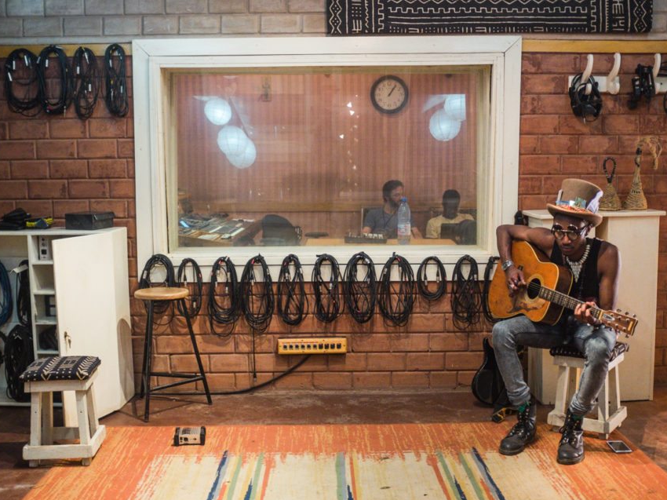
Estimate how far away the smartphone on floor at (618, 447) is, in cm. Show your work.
Endpoints: (606, 441), (632, 451)
Real size ≈ 16.4 cm
Apparent size = √((632 - 606)² + (451 - 441)²) = 28 px
Focal length ≈ 830 px
Distance from the camera = focal length · real size / apparent size = 830 · 16.4 / 28 = 486.1 cm
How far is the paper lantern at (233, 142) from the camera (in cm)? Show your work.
Endpoints: (216, 141), (250, 141)
Real size ≈ 24.9 cm
Apparent size = 250 - 216 = 34 px
Distance from the camera = focal length · real size / apparent size = 830 · 24.9 / 34 = 607.9 cm
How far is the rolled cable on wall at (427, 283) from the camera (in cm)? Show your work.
Endpoints: (431, 256), (431, 301)
Real size ≈ 33.1 cm
Apparent size = 301 - 256 = 45 px
Distance from the camera = focal length · real size / apparent size = 830 · 33.1 / 45 = 610.5 cm
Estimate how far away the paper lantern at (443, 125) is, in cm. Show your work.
Endpoints: (429, 118), (457, 135)
Real size ≈ 24.1 cm
Apparent size = √((457 - 429)² + (135 - 118)²) = 33 px
Distance from the camera = focal length · real size / apparent size = 830 · 24.1 / 33 = 606.2 cm
